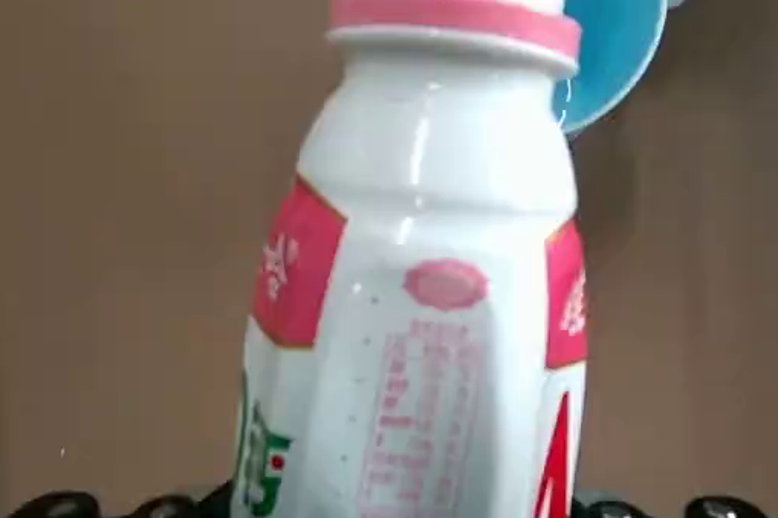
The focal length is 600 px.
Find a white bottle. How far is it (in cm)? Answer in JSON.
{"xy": [411, 404], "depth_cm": 8.5}
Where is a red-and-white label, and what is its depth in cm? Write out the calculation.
Location: (300, 251)
Edge pixels: (276, 343), (316, 192)
Size in pixels = √((316 − 276)² + (343 − 192)²) = 156 px
True size ≈ 2.3 cm
Depth = focal length × true size / size in pixels = 600 × 2.3 / 156 = 8.8 cm
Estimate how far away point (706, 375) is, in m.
0.23
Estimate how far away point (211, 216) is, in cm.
24.7
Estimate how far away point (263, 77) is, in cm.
24.9
